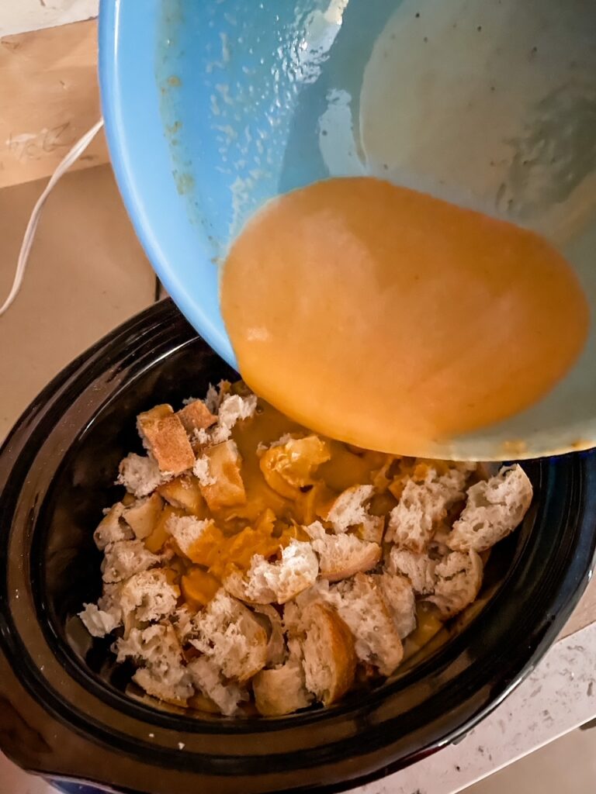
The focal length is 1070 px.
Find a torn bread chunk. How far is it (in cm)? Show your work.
Position in the image: (327, 654)
Endpoints: (320, 602), (332, 702)
Span in the image = √((332 - 320)² + (702 - 602)²) = 101 px
Physical span ≈ 5.5 cm
Distance = focal length · physical span / span in the image = 1070 · 5.5 / 101 = 58.3 cm
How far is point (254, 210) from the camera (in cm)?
55.2
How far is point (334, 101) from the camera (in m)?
0.555
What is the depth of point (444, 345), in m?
0.546
